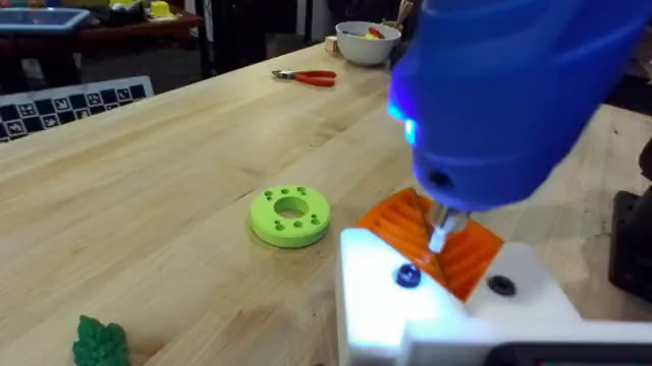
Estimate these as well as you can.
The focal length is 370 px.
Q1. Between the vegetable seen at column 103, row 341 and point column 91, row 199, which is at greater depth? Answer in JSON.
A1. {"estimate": "point column 91, row 199"}

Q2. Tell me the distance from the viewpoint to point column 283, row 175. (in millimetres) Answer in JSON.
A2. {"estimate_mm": 490}

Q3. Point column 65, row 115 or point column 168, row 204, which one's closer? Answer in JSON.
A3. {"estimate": "point column 168, row 204"}

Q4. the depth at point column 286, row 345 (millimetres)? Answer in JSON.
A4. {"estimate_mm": 301}

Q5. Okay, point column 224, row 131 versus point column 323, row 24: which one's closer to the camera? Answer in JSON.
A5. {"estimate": "point column 224, row 131"}

